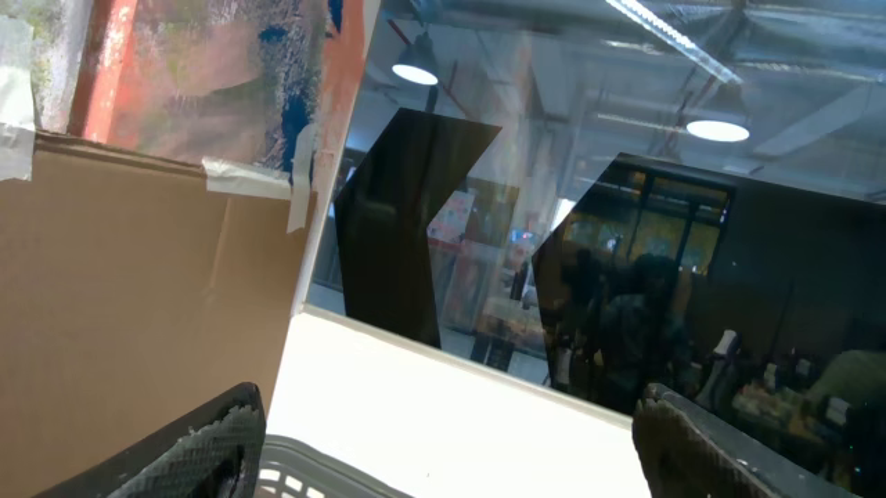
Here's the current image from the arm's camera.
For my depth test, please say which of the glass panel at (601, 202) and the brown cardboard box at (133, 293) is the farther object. glass panel
